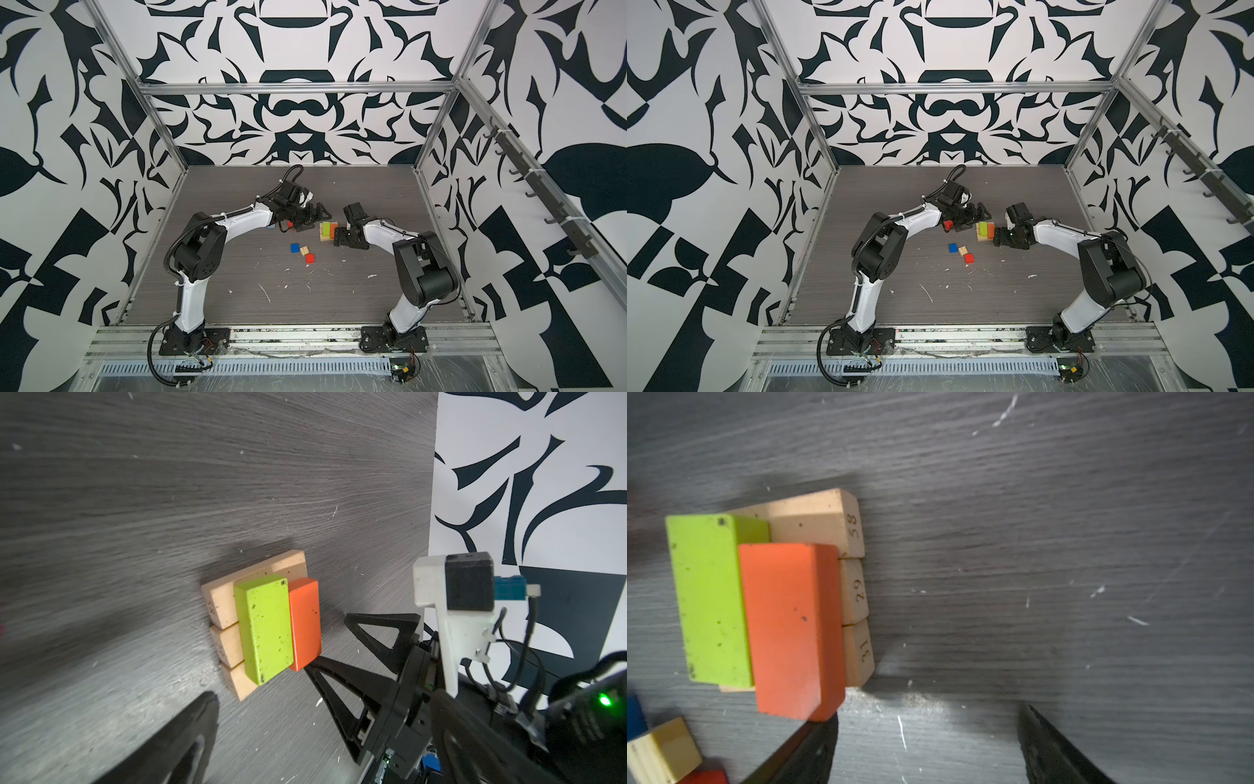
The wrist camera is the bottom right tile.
> Depth estimate for the orange plank @ <790, 626>, please. (Unit: centimeters) Leave out the unit.
7.6
> What does the orange plank @ <790, 626> measure lengthwise in centimeters? Leave out the unit.
5.8
